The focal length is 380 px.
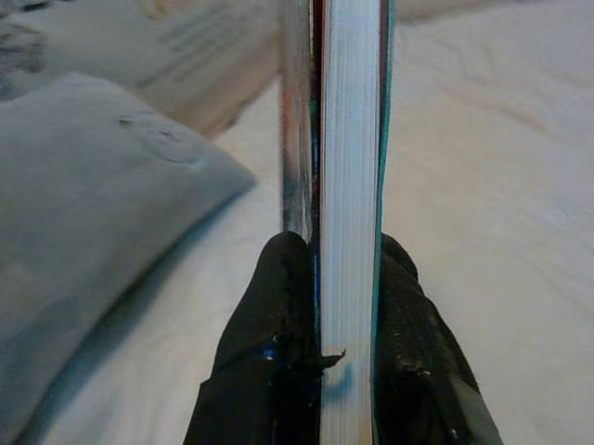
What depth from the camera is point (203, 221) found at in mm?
430

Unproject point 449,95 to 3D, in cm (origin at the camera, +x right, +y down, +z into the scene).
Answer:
(22.5, -18.1, 55.2)

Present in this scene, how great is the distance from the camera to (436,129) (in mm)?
490

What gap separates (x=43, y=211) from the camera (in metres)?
0.276

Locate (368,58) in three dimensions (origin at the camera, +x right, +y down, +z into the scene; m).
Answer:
(0.012, -0.027, 0.064)

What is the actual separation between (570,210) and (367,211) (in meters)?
0.363

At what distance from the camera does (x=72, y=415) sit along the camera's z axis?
284 mm

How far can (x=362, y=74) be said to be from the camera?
0.211 ft

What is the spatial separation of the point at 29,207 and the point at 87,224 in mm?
39

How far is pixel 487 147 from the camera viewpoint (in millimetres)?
439

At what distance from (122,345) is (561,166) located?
45.6 cm

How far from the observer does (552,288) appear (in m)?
0.286

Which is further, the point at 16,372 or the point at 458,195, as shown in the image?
the point at 458,195

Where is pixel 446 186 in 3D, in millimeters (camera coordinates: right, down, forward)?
(160, -35, 401)

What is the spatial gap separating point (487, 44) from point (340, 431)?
76.4cm

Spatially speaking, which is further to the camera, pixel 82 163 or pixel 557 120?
pixel 557 120

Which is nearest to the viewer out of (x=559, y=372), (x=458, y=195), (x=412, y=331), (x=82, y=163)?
(x=412, y=331)

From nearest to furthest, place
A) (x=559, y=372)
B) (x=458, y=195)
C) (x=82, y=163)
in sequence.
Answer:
(x=559, y=372) < (x=82, y=163) < (x=458, y=195)

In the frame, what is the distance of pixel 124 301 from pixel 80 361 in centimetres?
6.1

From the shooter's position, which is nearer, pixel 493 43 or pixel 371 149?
pixel 371 149

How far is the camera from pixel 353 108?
0.065 m

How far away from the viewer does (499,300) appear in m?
0.287

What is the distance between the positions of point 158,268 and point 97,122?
149 millimetres
